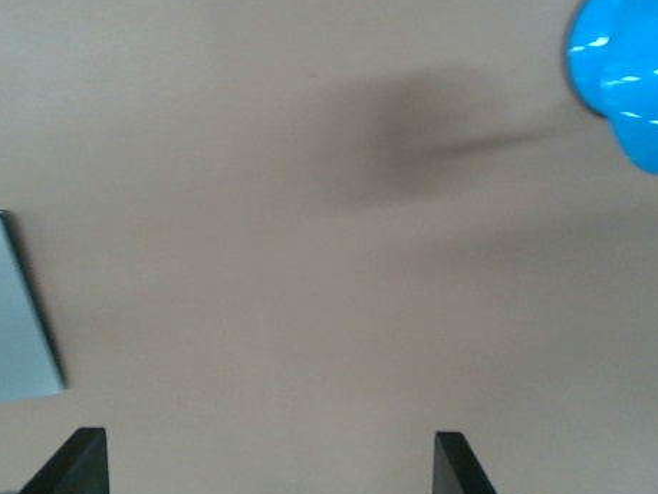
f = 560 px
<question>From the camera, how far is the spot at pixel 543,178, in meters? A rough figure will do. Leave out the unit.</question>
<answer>0.57</answer>
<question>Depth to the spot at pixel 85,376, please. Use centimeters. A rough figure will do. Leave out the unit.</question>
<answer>61</answer>
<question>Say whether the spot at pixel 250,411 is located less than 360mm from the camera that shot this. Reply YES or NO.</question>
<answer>NO.</answer>
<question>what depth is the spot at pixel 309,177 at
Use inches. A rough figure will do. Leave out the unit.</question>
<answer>22</answer>
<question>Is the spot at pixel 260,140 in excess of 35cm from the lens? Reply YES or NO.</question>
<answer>YES.</answer>
